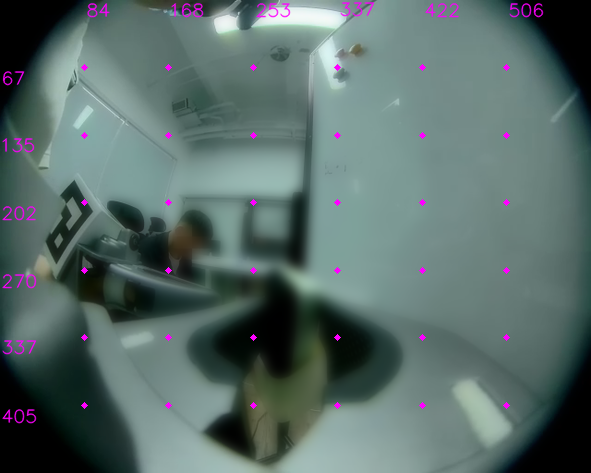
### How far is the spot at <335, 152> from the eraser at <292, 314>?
0.210 metres

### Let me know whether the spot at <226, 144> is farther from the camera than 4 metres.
Nope

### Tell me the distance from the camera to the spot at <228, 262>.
1.626 metres

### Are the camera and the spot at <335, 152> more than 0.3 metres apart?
Nope

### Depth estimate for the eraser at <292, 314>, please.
0.084 metres

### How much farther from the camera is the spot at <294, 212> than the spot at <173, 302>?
0.167 metres

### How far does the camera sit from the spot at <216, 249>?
1.983 metres

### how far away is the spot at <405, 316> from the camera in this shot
0.093 metres

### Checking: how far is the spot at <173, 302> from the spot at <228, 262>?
1.740 metres

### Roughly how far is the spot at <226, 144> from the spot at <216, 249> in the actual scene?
1.944 metres

